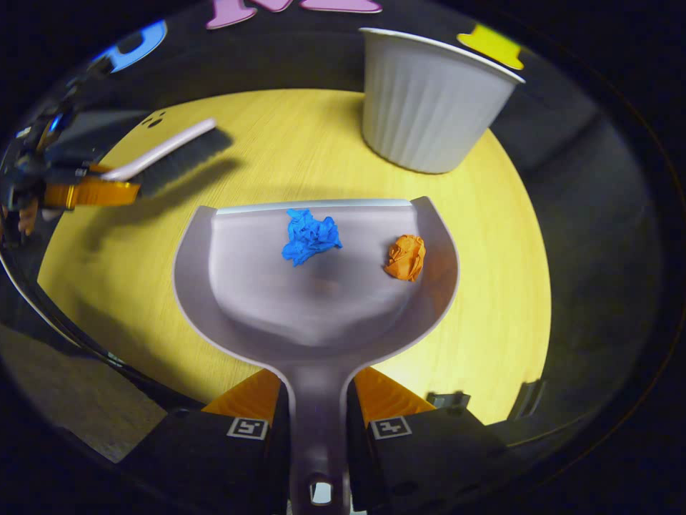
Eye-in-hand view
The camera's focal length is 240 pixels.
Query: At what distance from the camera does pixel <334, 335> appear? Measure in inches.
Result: approx. 6.2in
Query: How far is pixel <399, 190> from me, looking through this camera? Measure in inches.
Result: approx. 11.8in
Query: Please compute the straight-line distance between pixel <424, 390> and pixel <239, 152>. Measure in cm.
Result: approx. 46.7cm
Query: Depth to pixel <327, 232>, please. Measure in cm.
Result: approx. 18.4cm
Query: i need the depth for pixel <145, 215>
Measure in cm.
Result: approx. 26.3cm
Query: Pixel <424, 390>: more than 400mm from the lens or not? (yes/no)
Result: no
